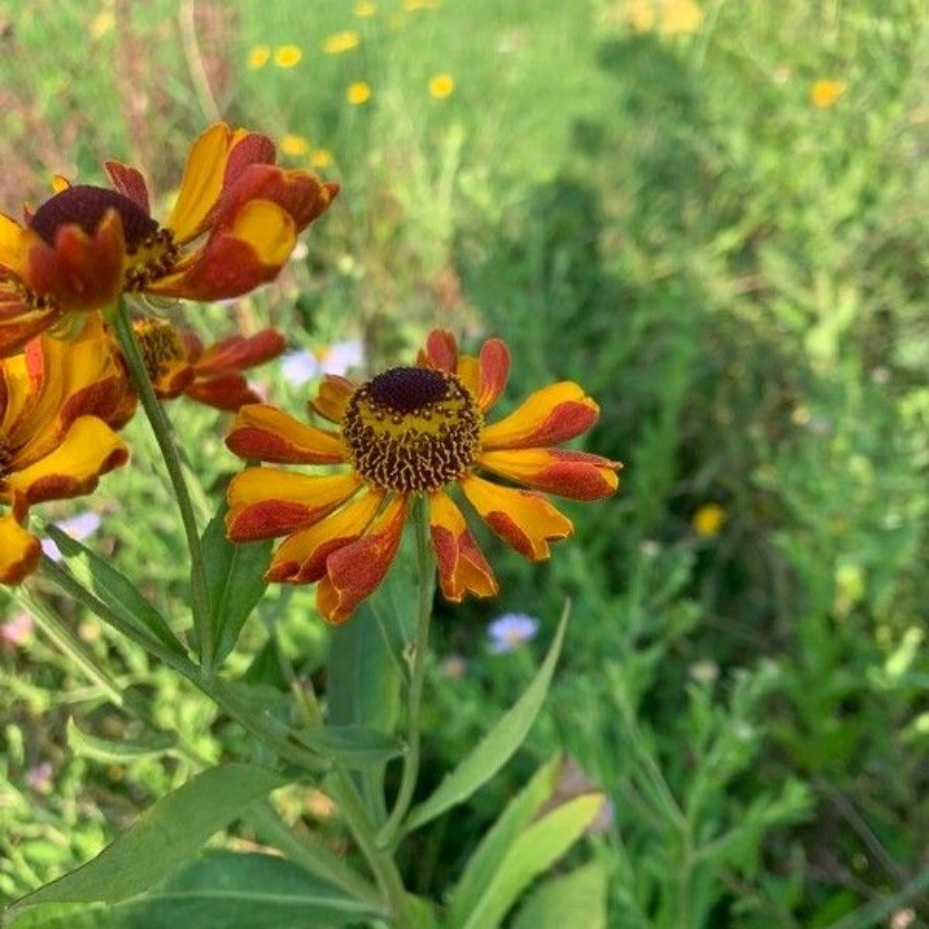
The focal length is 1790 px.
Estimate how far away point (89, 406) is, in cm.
21.9
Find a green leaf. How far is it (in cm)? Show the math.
Position in the image: (220, 898)
Edges: (13, 923), (366, 905)
Apparent size = √((366 − 13)² + (923 − 905)²) = 353 px
Real size ≈ 5.4 cm
Depth = focal length × real size / apparent size = 1790 × 5.4 / 353 = 27.4 cm
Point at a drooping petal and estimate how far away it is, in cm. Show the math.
Position in the image: (234, 256)
Edges: (166, 296), (291, 220)
Apparent size = √((291 − 166)² + (296 − 220)²) = 146 px
Real size ≈ 1.7 cm
Depth = focal length × real size / apparent size = 1790 × 1.7 / 146 = 20.8 cm
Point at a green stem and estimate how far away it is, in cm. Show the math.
Position in the image: (174, 476)
Edges: (121, 299), (211, 674)
Apparent size = √((211 − 121)² + (674 − 299)²) = 386 px
Real size ≈ 4.6 cm
Depth = focal length × real size / apparent size = 1790 × 4.6 / 386 = 21.3 cm
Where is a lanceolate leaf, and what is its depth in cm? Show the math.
Position in the image: (163, 835)
Edges: (14, 906), (268, 770)
Apparent size = √((268 − 14)² + (906 − 770)²) = 288 px
Real size ≈ 3.7 cm
Depth = focal length × real size / apparent size = 1790 × 3.7 / 288 = 23.0 cm
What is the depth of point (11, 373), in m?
0.232
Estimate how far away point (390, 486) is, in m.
0.243
